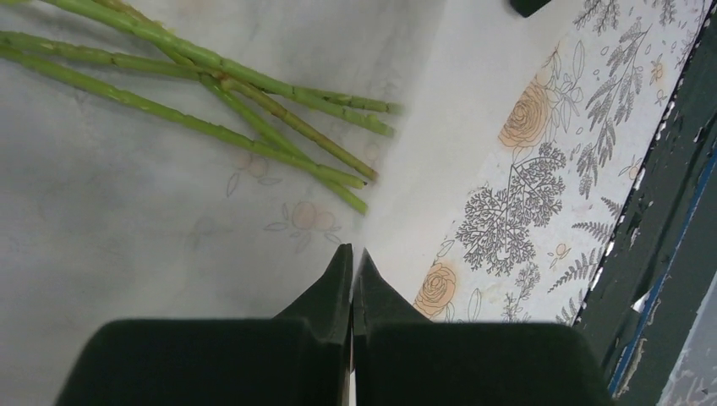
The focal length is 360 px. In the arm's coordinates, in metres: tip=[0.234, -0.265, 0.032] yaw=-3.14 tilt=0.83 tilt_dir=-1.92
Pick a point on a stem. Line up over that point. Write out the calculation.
Stem: at (48, 68)
Spot straight below the gripper: (337, 241)
Offset right in the image ≈ -0.105 m
Offset up in the image ≈ 0.068 m
Image right, in the arm's axes = (cos(yaw), sin(yaw)) = (cos(-3.14), sin(-3.14)) = (-1.000, -0.002)
Image up, in the arm's axes = (-sin(yaw), cos(yaw)) = (0.002, -1.000)
Move = offset right × image right + offset up × image up = -0.105 × (-1.000, -0.002) + 0.068 × (0.002, -1.000) = (0.105, -0.068) m
New position = tip + move = (0.234, -0.265) + (0.105, -0.068) = (0.339, -0.333) m
Distance to move = √(0.105² + (-0.068)²) = 0.125 m
Lined up already (within 0.02 m)? 0.125 ≥ 0.02, so no
